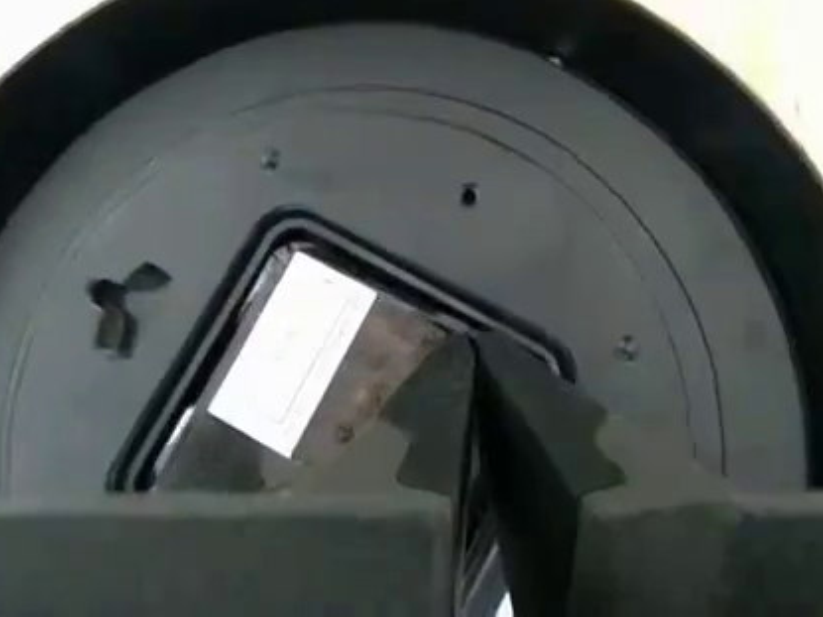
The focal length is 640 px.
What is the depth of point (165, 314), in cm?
13.5
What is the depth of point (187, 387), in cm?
13.0
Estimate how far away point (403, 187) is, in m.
0.137
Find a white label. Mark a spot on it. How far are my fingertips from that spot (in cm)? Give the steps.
Where the fingertips would meet: pixel (482, 371), depth ≈ 10.9 cm
White label: pixel (274, 385), depth ≈ 12.7 cm
Forward = object depth - fingertip depth = 12.7 - 10.9 = 1.8 cm
Right of the fingertips ≈ -3.9 cm
Down from the fingertips ≈ 0.6 cm
Distance = sqrt(forward^2 + right^2 + down^2) = sqrt(1.8^2 + (-3.9)^2 + 0.6^2) = 4.3 cm
